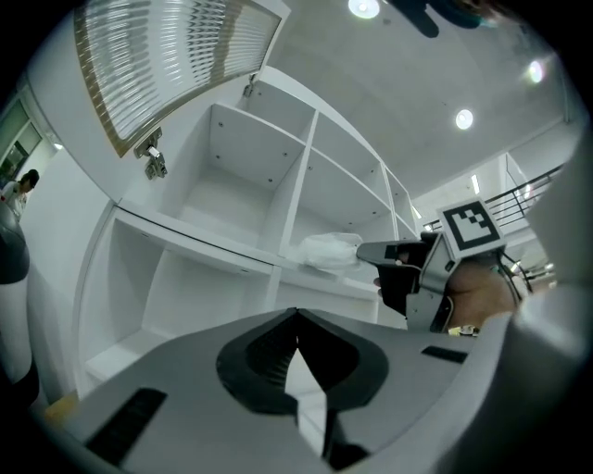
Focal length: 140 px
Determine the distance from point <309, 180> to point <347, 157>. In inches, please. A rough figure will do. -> 14 in
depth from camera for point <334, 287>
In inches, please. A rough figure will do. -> 14 in
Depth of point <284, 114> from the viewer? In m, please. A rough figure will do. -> 0.49 m
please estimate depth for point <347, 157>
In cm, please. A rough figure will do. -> 62 cm
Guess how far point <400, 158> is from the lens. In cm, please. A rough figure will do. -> 336 cm
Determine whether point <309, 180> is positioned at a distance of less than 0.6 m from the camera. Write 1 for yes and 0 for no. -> 1
